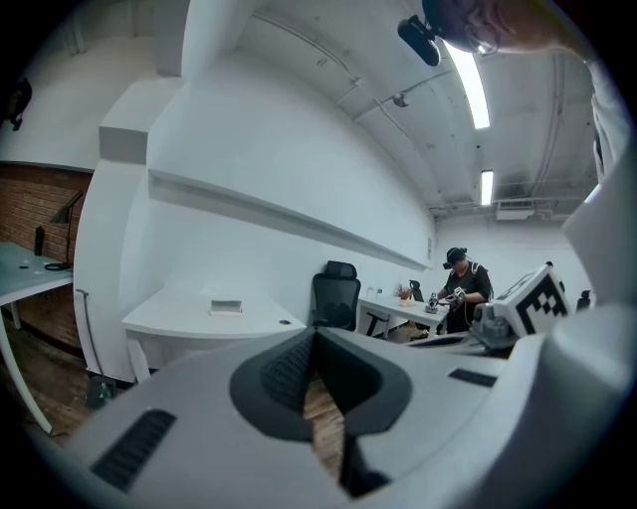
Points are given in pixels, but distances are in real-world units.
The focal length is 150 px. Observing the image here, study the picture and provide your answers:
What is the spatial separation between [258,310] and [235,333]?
318 mm

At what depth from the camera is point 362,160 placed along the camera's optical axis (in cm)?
173.5

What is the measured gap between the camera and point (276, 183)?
1.056 meters

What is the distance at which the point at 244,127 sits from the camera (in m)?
0.863

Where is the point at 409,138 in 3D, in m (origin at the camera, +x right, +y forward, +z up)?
(1.336, 1.696, 1.723)

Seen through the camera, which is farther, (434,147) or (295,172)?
(434,147)

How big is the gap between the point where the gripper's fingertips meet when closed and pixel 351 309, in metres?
1.485

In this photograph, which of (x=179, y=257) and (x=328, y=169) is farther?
(x=328, y=169)

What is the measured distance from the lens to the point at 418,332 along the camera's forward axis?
8.606ft

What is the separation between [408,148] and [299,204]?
235.6 cm

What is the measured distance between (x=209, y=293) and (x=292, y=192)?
3.239 ft

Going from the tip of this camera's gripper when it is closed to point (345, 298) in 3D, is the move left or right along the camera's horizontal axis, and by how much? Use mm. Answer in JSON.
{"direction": "right", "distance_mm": 262}

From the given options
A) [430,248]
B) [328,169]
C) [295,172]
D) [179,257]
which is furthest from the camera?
[430,248]

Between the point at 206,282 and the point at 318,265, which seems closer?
the point at 206,282

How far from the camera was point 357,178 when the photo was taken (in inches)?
65.28

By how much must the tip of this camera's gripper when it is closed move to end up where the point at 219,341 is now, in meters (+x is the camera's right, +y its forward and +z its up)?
(-0.400, 0.367, -0.290)

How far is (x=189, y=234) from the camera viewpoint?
2.740 ft

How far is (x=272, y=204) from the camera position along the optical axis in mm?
1069

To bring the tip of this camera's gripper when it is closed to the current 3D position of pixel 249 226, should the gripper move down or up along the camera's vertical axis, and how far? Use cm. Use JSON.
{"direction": "up", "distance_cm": 27.4}

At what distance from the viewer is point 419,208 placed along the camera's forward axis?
315.7cm

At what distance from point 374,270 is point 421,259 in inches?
75.65

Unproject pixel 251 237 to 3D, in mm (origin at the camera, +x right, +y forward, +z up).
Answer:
(-529, 1104, 136)

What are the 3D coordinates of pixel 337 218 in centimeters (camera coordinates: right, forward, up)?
(18.2, 144.6, 35.9)

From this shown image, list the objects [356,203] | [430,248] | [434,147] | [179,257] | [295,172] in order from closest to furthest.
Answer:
1. [179,257]
2. [295,172]
3. [356,203]
4. [434,147]
5. [430,248]

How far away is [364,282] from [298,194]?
1.427 m

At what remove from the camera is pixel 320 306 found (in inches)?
54.41

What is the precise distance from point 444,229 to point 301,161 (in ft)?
16.714
